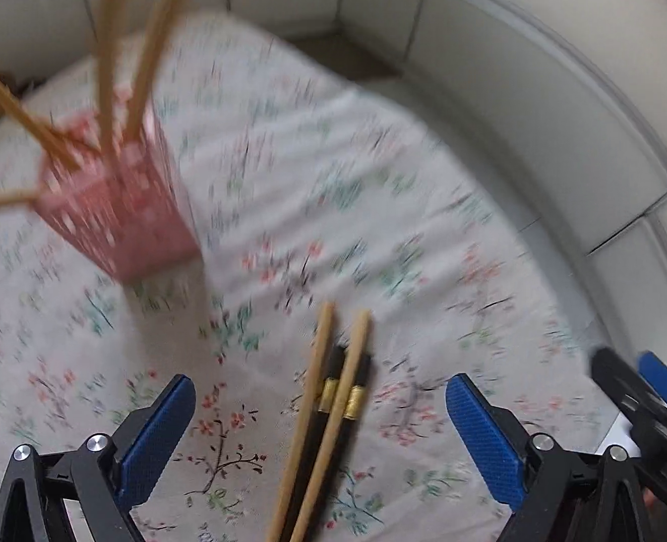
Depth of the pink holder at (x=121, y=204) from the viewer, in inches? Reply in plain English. Looks like 5.0 in.
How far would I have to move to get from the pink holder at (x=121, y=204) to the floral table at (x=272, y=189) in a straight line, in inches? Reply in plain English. 4.7 in
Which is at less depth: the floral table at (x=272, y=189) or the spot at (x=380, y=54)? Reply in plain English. The floral table at (x=272, y=189) is closer.
